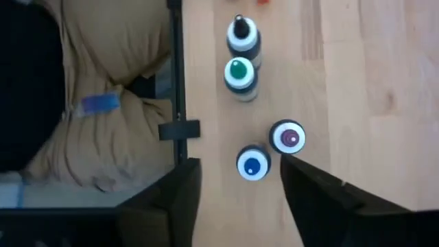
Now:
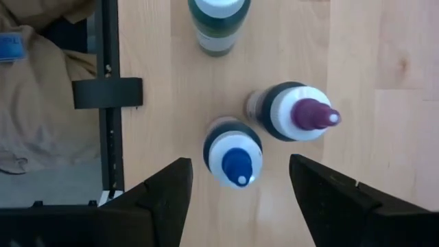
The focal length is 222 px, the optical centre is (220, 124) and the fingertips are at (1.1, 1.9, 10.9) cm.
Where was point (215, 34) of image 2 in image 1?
[241, 94]
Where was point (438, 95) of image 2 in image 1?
[424, 118]
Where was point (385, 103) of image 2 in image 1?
[379, 127]
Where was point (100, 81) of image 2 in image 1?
[174, 123]
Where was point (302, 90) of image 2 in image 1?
[285, 125]
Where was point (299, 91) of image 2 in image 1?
[283, 126]
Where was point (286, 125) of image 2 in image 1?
[278, 144]
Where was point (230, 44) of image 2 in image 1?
[253, 96]
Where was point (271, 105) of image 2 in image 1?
[272, 133]
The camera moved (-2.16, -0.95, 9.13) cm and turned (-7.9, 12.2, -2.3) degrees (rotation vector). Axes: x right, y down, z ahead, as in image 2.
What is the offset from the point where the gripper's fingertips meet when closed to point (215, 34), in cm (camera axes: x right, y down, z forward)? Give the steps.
Same point in image 1: (241, 94)
Lens distortion: small
Without the rotation = (241, 94) rotated by (7.9, -12.2, 2.3) degrees = (195, 62)
Parallax in y = 62 − 34 = 28 px
Pixels from centre = 62 − 124 = -62 px
Depth = (focal length × move down − pixels from centre × move ahead) ÷ parallax = (222 × (-0.95) − (-62) × 9.13) ÷ 28 = (-210.9 − (-566.06)) ÷ 28 = 355.16 ÷ 28 = 12.7 cm
Right of the camera = (x − centre x) × depth ÷ focal length = (215 − 220) × 12.7 ÷ 222 = -0.3 cm
Down from the camera = (y − centre y) × depth ÷ focal length = (34 − 124) × 12.7 ÷ 222 = -5.1 cm
From the fingertips = (right, down, depth) − fingertips = (-0.3, -5.1, 12.7) − (1.1, 1.9, 10.9) = (-1.4, -7.0, 1.8) cm
Between the fingers? no
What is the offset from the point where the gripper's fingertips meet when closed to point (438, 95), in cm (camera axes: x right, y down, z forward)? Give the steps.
Same point in image 1: (424, 118)
Lens distortion: small
Without the rotation = (424, 118) rotated by (7.9, -12.2, 2.3) degrees = (352, 96)
Parallax in x = 352 − 438 = -86 px
Pixels from centre = 352 − 220 = 132 px
Depth = (focal length × move right − pixels from centre × move ahead) ÷ parallax = (222 × (-2.16) − 132 × 9.13) ÷ (-86) = (-479.52 − 1205.16) ÷ (-86) = -1684.68 ÷ (-86) = 19.6 cm
Right of the camera ≈ 19.5 cm
Down from the camera ≈ -2.7 cm
From the fingertips = (right, down, depth) − fingertips = (19.5, -2.7, 19.6) − (1.1, 1.9, 10.9) = (18.4, -4.6, 8.7) cm
Between the fingers? no
